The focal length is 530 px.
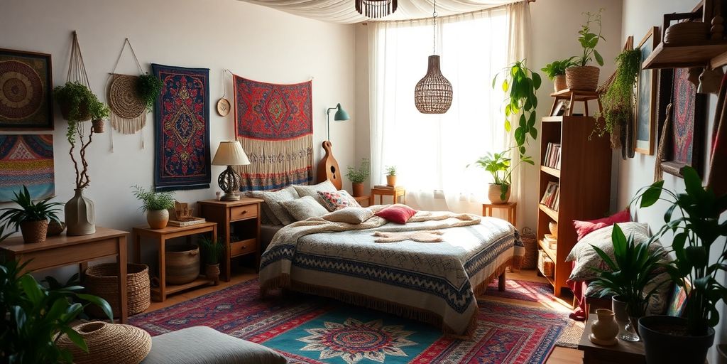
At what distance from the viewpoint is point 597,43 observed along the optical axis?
5.21 meters

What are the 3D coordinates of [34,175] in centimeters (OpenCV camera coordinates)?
(-237, -4, 384)

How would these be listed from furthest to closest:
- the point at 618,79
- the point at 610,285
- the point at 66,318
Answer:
the point at 618,79
the point at 610,285
the point at 66,318

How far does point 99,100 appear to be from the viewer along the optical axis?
4.21m

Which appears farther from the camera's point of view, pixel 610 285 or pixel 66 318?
pixel 610 285

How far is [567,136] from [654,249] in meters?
1.67

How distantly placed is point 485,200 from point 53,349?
505cm

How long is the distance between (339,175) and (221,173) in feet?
5.77

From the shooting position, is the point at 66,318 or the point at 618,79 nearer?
the point at 66,318

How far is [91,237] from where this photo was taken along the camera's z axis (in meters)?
3.57

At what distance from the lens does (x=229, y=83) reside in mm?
5270

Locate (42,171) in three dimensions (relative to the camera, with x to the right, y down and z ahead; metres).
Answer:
(-2.34, -0.07, 3.89)

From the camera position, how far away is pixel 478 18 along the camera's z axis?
19.5ft

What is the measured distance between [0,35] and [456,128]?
173 inches

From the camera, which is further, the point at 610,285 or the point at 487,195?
the point at 487,195

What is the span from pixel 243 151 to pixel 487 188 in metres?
2.65

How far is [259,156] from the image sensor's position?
5.59 metres

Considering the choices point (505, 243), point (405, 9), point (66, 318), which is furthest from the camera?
point (405, 9)

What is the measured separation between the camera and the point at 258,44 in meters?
5.57

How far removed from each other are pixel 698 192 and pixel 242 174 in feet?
14.0

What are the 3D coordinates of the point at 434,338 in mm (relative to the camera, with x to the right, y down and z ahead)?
(470, 1032, 3518)

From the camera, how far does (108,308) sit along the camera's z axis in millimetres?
1690

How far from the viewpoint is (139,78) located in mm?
4414
